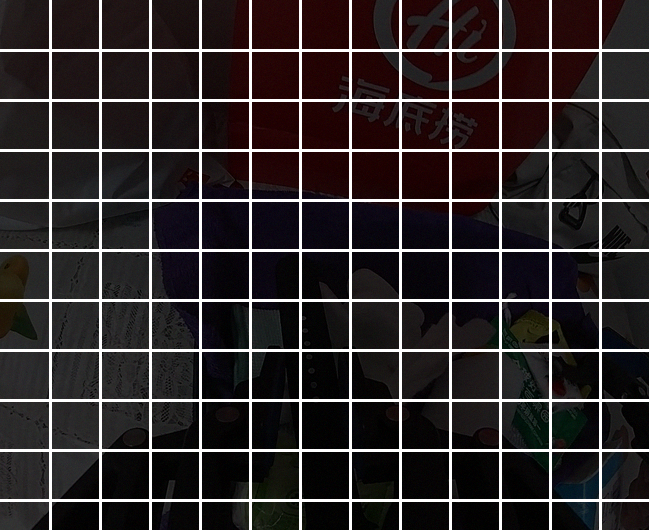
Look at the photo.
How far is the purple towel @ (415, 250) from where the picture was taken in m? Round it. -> 0.22 metres
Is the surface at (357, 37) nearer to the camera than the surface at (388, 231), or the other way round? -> the surface at (357, 37)
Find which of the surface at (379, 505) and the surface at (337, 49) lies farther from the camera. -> the surface at (337, 49)
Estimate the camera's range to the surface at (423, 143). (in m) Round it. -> 0.19 metres
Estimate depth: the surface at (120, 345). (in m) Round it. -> 0.14 metres
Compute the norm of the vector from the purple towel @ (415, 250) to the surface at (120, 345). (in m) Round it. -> 0.21 metres
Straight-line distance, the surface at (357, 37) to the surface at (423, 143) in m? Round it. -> 0.09 metres
